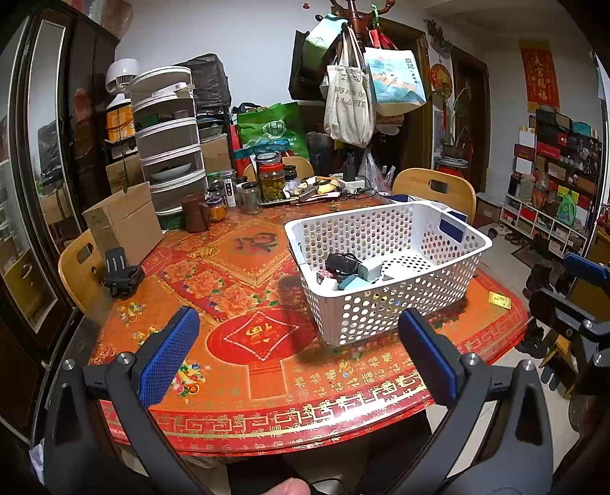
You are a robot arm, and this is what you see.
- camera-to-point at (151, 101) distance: 56.1 cm.
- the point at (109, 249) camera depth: 44.8 cm.
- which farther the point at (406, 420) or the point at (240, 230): The point at (240, 230).
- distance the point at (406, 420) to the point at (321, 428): 12.3 cm.
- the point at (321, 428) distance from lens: 21.0 cm.
